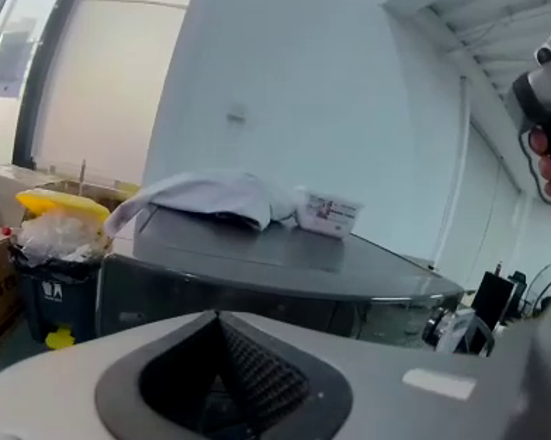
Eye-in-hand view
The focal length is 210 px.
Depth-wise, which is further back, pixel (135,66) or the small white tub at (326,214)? pixel (135,66)
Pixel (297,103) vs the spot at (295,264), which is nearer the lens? spot at (295,264)
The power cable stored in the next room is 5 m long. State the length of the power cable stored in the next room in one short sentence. The power cable stored in the next room is 5 m long.
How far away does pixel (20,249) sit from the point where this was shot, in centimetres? 37.9
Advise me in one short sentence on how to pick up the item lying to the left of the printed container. Pinch a raised fold of the fabric and lift it slowly so it doesn't drag the container along.
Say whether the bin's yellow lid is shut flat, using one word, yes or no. No
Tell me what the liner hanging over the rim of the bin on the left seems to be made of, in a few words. Thin black plastic
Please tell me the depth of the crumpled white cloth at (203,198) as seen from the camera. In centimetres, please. 31.8
